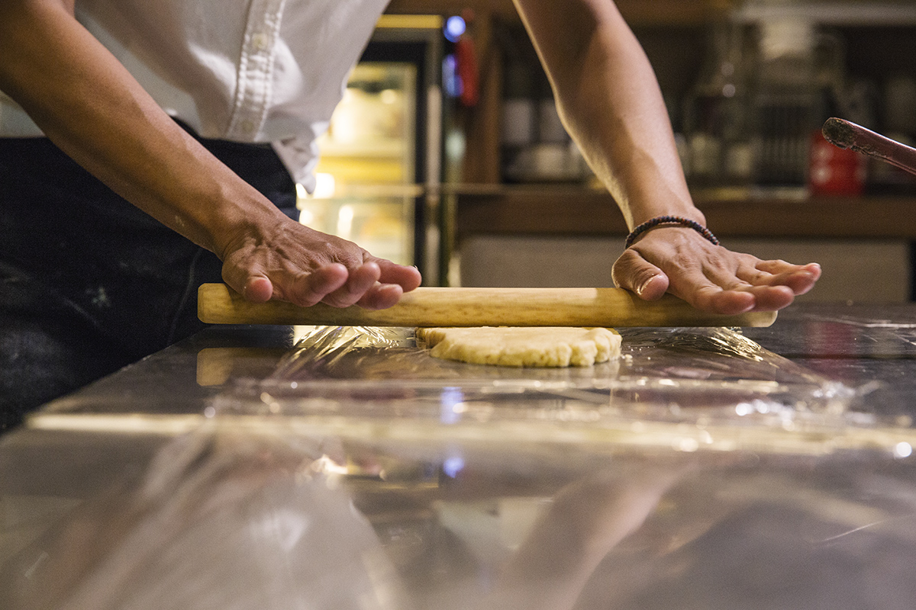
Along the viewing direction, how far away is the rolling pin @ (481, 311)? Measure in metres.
approximately 0.802 metres
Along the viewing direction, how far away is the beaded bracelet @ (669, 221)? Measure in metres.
approximately 0.890 metres
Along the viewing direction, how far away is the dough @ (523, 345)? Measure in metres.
approximately 0.715 metres
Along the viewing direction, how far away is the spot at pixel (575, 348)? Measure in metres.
approximately 0.711 metres
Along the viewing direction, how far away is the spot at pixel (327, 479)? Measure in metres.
approximately 0.519 metres
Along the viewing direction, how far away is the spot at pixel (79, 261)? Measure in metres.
approximately 0.946 metres
